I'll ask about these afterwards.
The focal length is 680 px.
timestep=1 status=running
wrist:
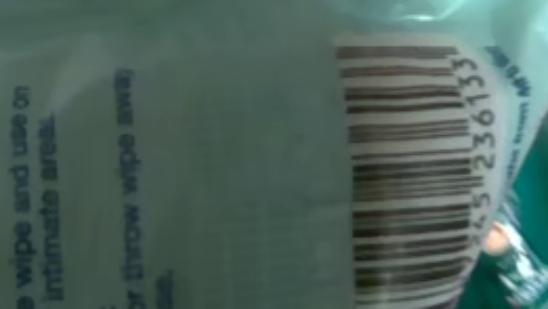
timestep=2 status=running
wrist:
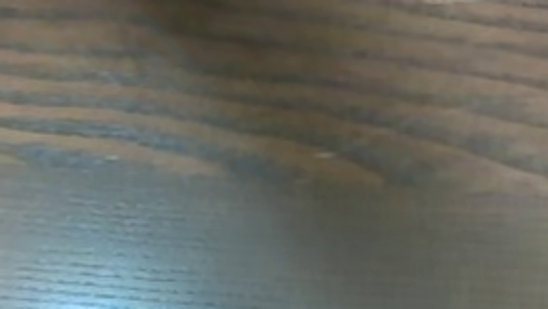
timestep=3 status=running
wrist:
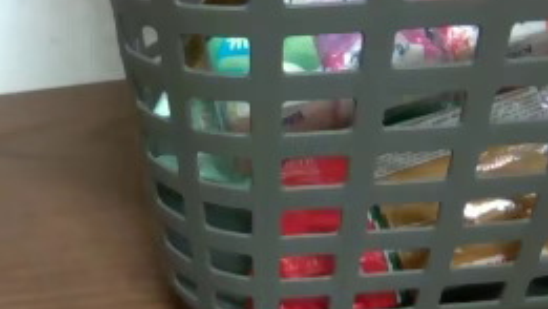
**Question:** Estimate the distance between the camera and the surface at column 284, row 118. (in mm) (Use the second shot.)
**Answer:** 263 mm

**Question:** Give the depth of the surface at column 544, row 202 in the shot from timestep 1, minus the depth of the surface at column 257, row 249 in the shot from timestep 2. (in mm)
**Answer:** -68 mm

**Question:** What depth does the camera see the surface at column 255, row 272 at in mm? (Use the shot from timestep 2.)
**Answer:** 264 mm

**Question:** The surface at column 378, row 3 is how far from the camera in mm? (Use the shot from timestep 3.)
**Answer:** 211 mm

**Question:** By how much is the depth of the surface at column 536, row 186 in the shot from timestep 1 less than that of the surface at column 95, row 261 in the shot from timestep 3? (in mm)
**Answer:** 190 mm

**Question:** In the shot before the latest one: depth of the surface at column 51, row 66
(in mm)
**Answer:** 243 mm

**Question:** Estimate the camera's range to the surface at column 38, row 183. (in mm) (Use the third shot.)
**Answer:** 457 mm

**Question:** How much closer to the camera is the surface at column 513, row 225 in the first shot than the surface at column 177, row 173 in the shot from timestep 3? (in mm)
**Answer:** 64 mm

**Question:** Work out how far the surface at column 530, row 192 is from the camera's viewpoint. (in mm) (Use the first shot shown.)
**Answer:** 195 mm

